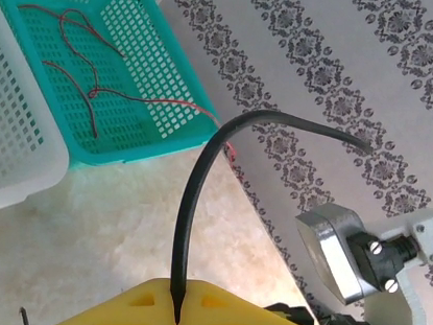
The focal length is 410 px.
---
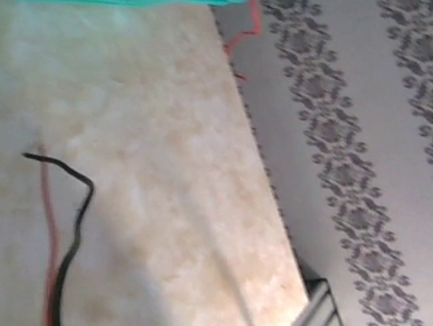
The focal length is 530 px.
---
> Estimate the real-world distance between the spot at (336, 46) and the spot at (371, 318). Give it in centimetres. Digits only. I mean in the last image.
36.0
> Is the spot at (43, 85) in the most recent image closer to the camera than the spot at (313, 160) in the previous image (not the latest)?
yes
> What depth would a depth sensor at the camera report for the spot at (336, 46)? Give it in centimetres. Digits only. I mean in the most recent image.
66.2
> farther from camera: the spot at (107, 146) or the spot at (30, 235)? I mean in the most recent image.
spot at (107, 146)
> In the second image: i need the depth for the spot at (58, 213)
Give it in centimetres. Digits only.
37.6
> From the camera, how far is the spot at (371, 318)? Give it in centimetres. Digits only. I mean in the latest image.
72.3
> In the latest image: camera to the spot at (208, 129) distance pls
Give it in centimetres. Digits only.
58.0
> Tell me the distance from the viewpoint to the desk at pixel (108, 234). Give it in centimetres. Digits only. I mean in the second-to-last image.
51.1
